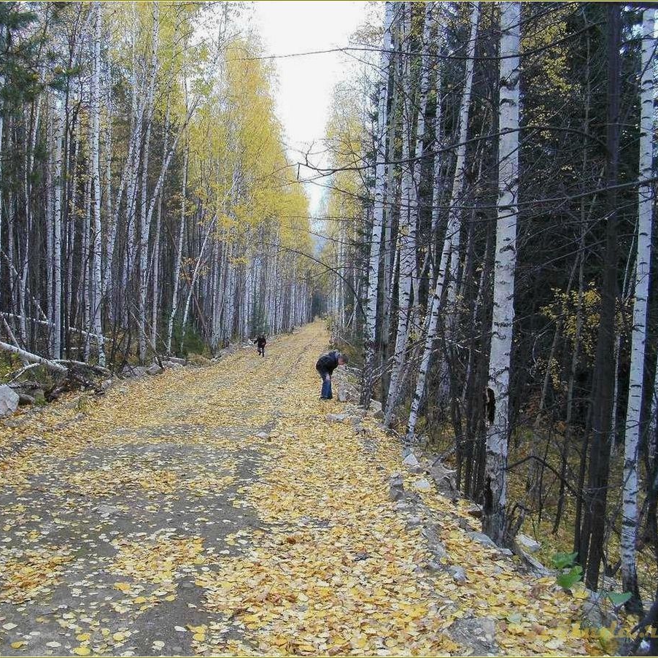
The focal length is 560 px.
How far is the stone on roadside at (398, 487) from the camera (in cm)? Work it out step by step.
Edges: (394, 474), (398, 500)
Real size ≈ 32.1 cm
Apparent size = sqrt((398 - 394)^2 + (500 - 474)^2) = 26 px
Distance from the camera = focal length * real size / apparent size = 560 * 32.1 / 26 = 691.4 cm
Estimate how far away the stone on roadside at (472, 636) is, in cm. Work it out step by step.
Edges: (447, 634), (495, 634)
Real size ≈ 30.8 cm
Apparent size = 495 - 447 = 48 px
Distance from the camera = focal length * real size / apparent size = 560 * 30.8 / 48 = 359.3 cm
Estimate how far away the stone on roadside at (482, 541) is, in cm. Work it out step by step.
Edges: (467, 533), (498, 548)
Real size ≈ 33.1 cm
Apparent size = sqrt((498 - 467)^2 + (548 - 533)^2) = 34 px
Distance from the camera = focal length * real size / apparent size = 560 * 33.1 / 34 = 545.2 cm
